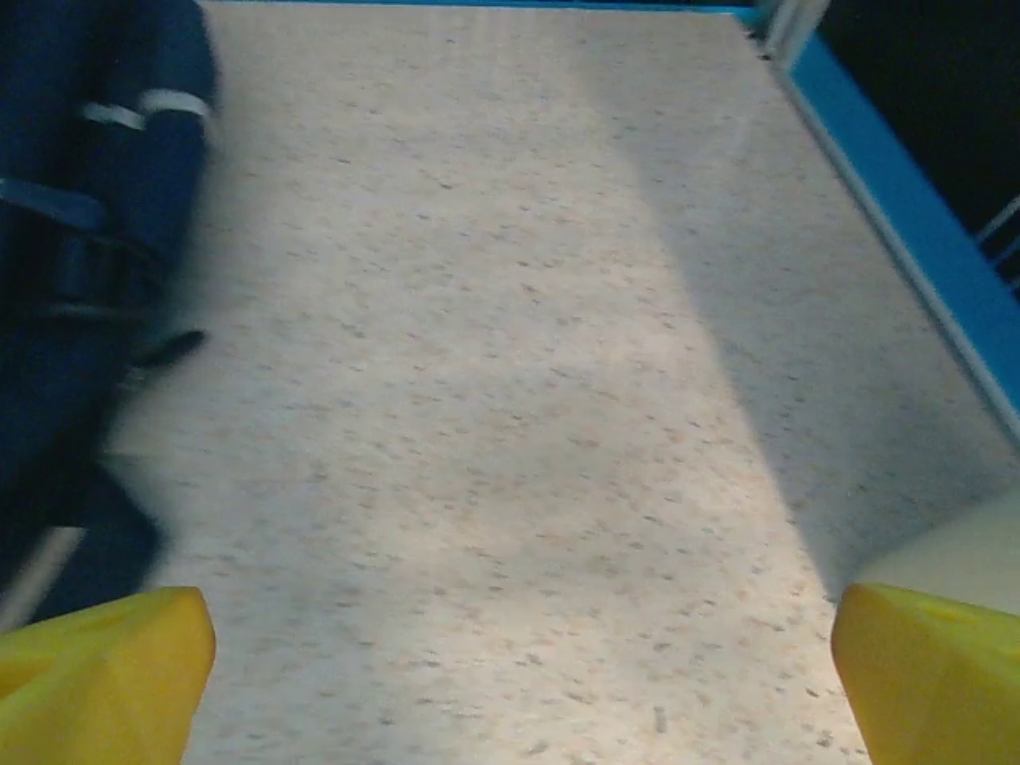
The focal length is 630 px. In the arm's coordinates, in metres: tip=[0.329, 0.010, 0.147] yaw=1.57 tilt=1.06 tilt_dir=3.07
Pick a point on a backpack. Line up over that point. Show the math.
Backpack: pixel (107, 80)
Where the gripper would land: (469, 721)
Offset right in the picture ≈ -0.170 m
Offset up in the picture ≈ 0.240 m
Picture right, in the arm's axes = (cos(yaw), sin(yaw)) = (cos(1.57), sin(1.57)) = (0.001, 1.000)
Picture up, in the arm's axes = (-sin(yaw), cos(yaw)) = (-1.000, 0.001)
Move = offset right · picture right + offset up · picture up = -0.170 · (0.001, 1.000) + 0.240 · (-1.000, 0.001) = (-0.240, -0.170) m
New position = tip + move = (0.329, 0.010) + (-0.240, -0.170) = (0.089, -0.160) m
Length of the move = √((-0.240)² + (-0.170)²) = 0.294 m
Already lined up (within 0.02 m)? 0.294 ≥ 0.02, so no
